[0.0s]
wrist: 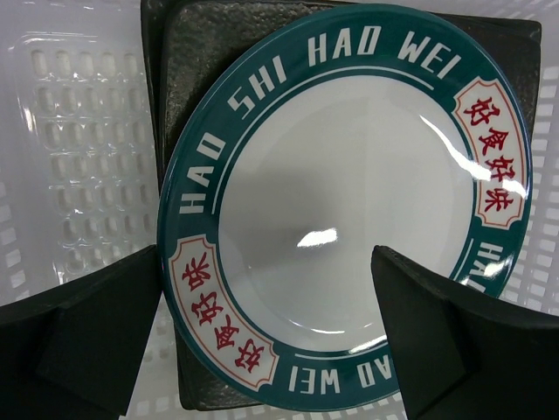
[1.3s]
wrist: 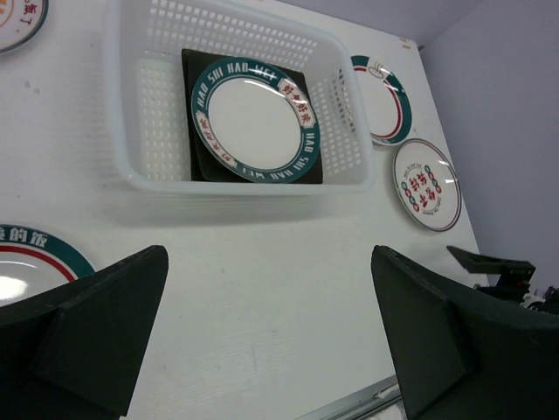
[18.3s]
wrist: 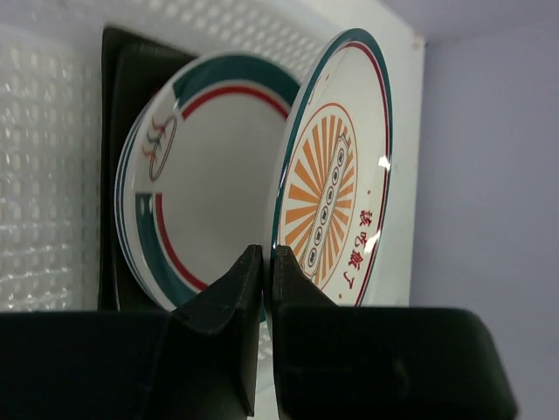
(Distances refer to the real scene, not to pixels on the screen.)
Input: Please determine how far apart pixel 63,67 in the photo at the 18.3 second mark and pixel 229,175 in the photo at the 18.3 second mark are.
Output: 12 cm
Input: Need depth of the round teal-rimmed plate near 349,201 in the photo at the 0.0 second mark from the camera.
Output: It's roughly 17 cm from the lens.
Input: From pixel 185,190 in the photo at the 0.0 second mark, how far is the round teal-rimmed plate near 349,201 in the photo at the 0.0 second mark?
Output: It's about 8 cm.
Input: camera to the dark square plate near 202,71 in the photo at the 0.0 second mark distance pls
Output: The camera is 13 cm from the dark square plate near 202,71 in the photo at the 0.0 second mark.
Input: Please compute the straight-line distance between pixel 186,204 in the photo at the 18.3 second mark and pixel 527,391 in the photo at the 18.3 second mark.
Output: About 75 cm.
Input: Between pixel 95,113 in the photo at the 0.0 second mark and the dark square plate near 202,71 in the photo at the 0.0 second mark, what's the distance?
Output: The distance is about 6 cm.
